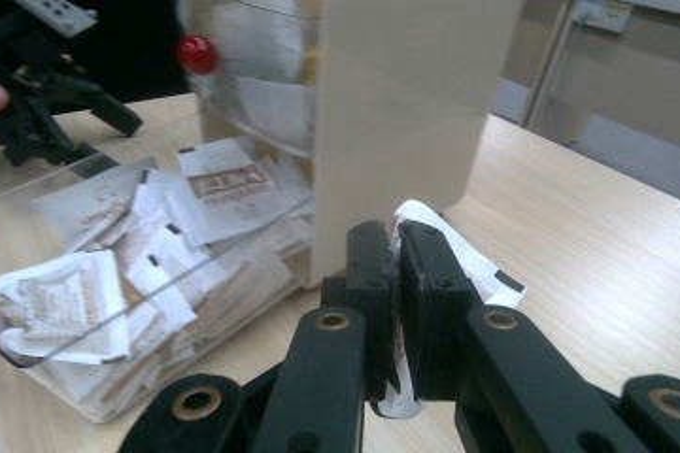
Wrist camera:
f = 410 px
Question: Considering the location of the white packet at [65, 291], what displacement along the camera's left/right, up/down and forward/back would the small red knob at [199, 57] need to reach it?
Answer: 6.2 cm to the left, 10.6 cm down, 0.1 cm forward

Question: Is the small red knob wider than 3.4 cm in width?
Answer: no

